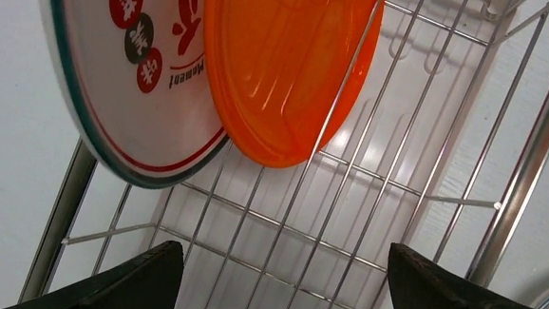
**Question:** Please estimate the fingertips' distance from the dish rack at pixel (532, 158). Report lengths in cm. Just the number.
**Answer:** 11.0

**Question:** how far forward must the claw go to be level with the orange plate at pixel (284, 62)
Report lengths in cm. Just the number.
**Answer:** 11.2

